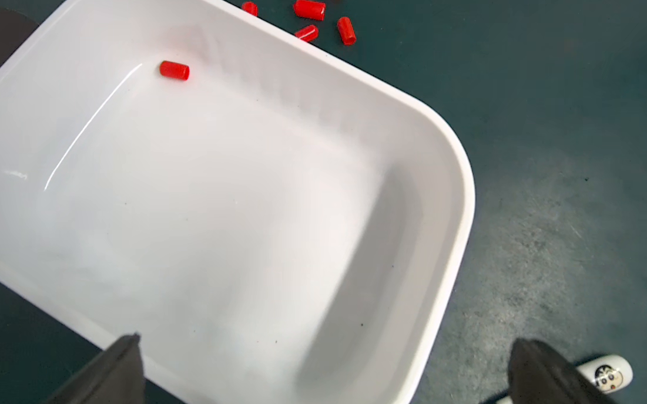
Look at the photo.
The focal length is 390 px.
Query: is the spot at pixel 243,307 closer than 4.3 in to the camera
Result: No.
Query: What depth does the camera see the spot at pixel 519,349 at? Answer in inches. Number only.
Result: 3.9
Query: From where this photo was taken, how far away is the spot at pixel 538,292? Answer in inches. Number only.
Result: 9.9
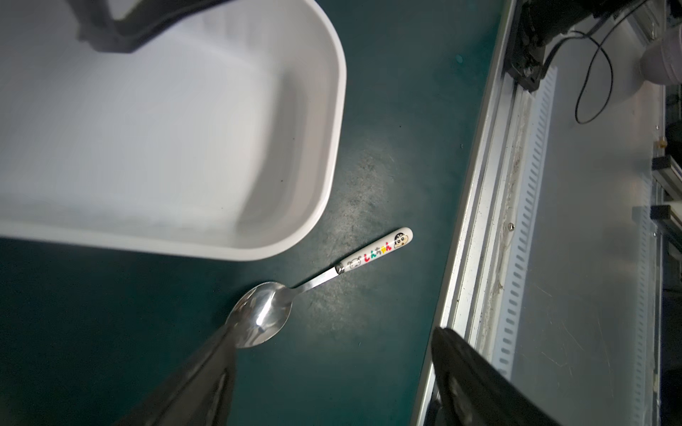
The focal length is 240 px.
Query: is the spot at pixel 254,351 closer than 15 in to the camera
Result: Yes.
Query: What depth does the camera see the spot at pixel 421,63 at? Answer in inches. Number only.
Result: 10.9
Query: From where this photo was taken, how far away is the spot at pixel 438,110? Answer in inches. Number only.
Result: 11.1
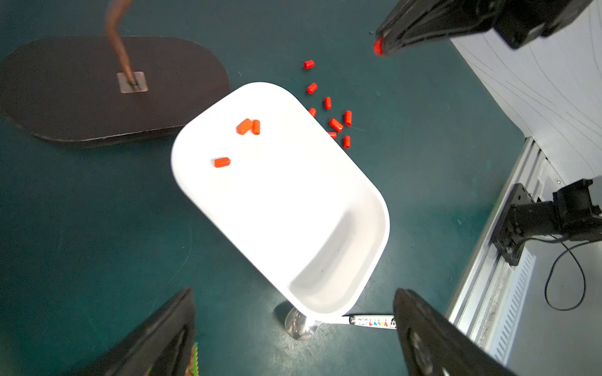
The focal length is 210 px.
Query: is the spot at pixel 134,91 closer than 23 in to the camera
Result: Yes.
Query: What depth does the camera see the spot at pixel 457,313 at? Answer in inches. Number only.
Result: 13.7
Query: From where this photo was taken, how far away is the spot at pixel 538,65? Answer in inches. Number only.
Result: 20.4
